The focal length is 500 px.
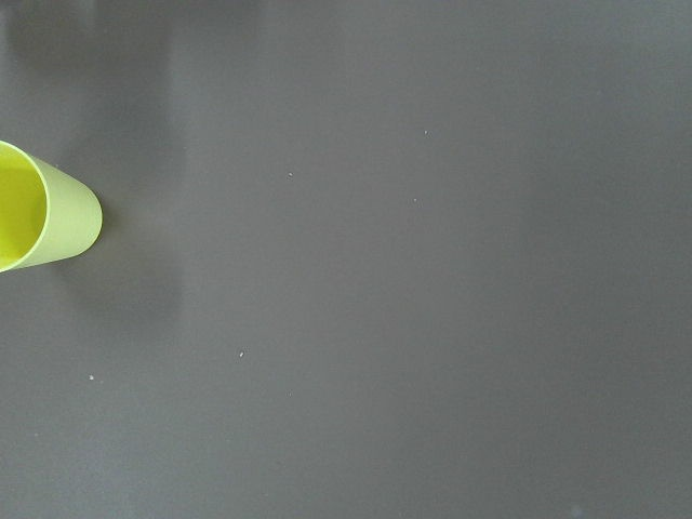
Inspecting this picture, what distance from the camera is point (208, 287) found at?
1.185 feet

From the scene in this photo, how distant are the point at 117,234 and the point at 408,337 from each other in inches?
8.73

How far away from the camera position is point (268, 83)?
1.178 ft

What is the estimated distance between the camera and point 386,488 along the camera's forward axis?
0.361 metres

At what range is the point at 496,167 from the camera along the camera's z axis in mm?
358

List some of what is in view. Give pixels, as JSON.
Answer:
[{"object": "yellow cup", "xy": [43, 216]}]

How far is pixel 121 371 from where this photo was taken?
1.190 ft

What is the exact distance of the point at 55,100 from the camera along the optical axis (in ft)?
1.184

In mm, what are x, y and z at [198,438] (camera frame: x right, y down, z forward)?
(-107, 127, 363)

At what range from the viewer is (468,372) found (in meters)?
0.360

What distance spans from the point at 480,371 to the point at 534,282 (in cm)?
7.4

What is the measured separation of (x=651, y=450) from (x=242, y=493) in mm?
295

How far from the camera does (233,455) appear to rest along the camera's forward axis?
0.363 metres

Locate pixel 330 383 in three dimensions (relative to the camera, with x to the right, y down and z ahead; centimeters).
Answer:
(-1.2, 8.7, 36.1)

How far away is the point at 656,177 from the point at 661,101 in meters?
0.055
